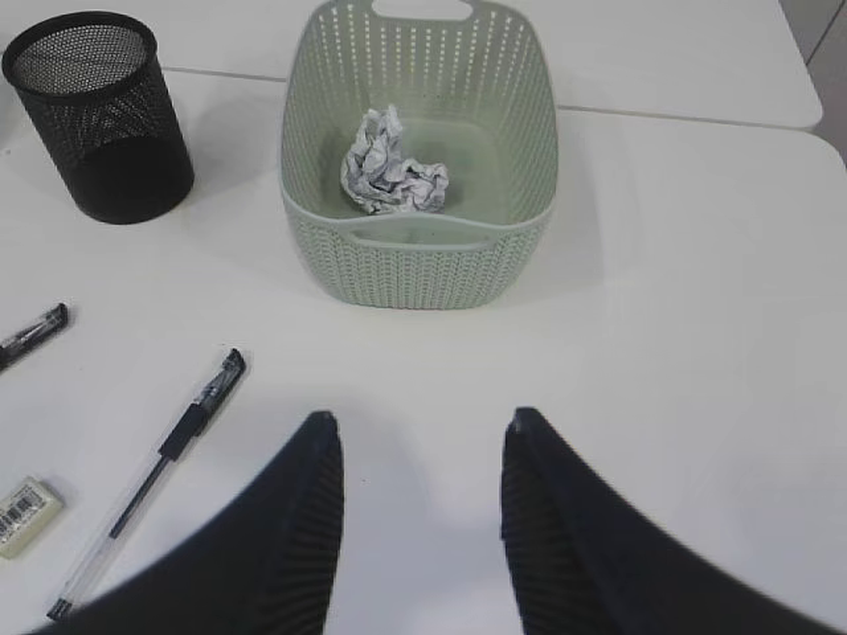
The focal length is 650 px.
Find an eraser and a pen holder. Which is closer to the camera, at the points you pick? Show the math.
Eraser: pixel (27, 513), depth ~ 30.8 cm
Pen holder: pixel (99, 119), depth ~ 36.5 cm
Depths: 30.8 < 36.5
Closer to the camera: eraser
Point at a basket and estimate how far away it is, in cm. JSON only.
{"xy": [417, 253], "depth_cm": 33.2}
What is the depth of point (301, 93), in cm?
40.2
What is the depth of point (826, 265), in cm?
43.3
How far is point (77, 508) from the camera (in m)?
0.322
